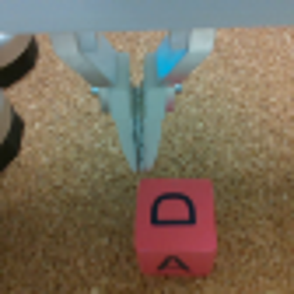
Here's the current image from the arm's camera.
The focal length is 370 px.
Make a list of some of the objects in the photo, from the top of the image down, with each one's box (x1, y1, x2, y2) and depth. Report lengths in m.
black and beige object: [0, 32, 38, 88]; 0.254 m
black and beige object: [0, 94, 24, 172]; 0.224 m
red letter cube: [133, 178, 217, 276]; 0.164 m

